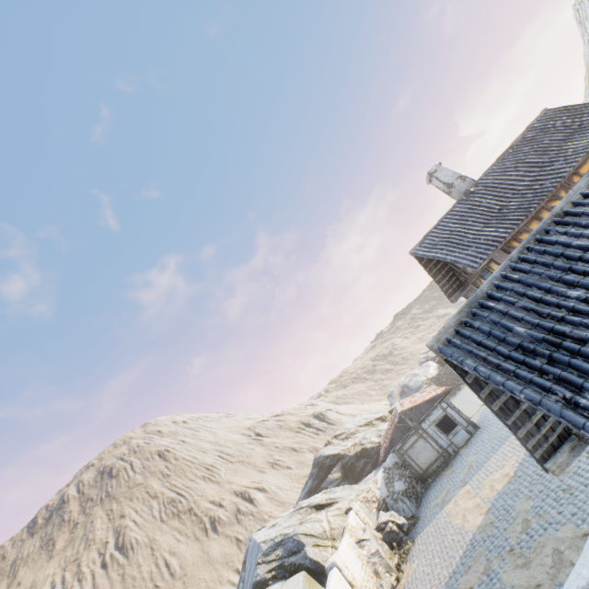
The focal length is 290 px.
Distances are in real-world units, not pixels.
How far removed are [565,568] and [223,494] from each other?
53953 millimetres

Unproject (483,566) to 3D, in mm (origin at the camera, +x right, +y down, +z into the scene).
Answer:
(6919, 9949, 10773)

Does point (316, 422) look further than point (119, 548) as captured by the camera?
Yes

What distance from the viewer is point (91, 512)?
193 ft

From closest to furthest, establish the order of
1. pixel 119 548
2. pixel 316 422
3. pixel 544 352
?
1. pixel 544 352
2. pixel 119 548
3. pixel 316 422

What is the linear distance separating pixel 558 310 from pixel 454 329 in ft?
4.03

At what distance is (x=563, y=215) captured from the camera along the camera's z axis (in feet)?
14.7

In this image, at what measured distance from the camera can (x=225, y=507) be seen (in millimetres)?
47188

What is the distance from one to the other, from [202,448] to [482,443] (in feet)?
209

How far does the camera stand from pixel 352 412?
6669 cm

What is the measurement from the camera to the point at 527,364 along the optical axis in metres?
3.56

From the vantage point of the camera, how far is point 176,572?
39281 mm

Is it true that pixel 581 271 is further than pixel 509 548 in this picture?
No

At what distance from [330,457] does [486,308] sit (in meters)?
35.6

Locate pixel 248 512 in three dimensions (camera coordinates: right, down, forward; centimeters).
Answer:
(-703, 3293, 4456)

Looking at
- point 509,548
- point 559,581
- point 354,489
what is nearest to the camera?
point 559,581

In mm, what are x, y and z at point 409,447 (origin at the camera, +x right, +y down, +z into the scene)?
(8766, 11723, 22531)

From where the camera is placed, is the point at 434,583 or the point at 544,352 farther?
the point at 434,583

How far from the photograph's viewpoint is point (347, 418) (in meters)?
64.4

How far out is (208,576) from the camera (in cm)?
3709

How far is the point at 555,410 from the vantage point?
3.12 metres

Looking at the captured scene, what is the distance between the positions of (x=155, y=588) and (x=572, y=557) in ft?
163

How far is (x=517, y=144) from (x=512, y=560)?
706 inches
